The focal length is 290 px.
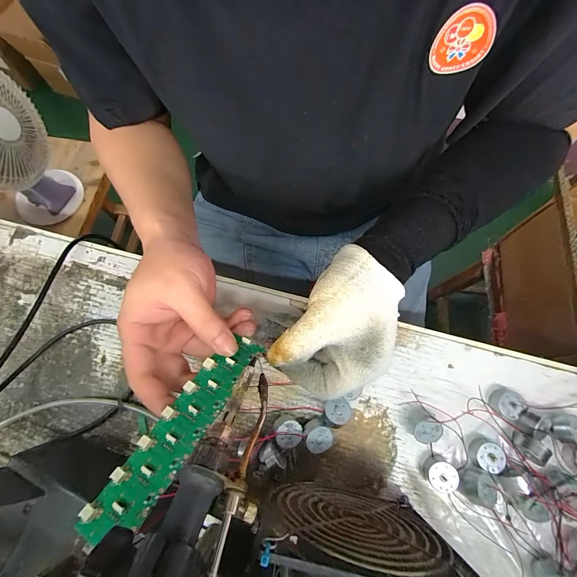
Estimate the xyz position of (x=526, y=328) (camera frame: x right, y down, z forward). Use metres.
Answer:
(0.421, 0.071, 0.513)

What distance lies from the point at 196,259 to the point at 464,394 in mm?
265

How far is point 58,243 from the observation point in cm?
32.0

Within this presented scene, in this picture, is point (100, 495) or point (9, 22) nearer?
point (100, 495)

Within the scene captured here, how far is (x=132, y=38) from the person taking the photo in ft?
0.771

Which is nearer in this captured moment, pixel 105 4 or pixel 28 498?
pixel 28 498

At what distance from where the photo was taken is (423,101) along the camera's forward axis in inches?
9.12

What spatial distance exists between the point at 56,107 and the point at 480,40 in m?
1.550

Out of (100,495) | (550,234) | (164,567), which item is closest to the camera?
(164,567)

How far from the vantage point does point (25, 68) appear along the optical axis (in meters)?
1.120

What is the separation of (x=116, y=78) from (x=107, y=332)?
0.805 feet

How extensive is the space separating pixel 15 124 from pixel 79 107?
38.04 inches

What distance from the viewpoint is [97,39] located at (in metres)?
0.243

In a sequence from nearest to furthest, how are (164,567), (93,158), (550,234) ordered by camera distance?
(164,567), (550,234), (93,158)

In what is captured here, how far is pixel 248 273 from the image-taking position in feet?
1.424

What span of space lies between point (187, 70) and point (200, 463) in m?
0.291

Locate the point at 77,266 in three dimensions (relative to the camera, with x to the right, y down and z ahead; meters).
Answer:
(-0.228, -0.024, 0.313)

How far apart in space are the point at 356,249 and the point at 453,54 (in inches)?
5.99

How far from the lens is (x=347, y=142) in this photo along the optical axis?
27.4 centimetres

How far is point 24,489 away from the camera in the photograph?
0.190 metres

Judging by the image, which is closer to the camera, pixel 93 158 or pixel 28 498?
pixel 28 498

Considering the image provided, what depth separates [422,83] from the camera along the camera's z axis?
8.63 inches

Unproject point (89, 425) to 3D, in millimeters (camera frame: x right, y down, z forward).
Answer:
(-183, 126, 268)
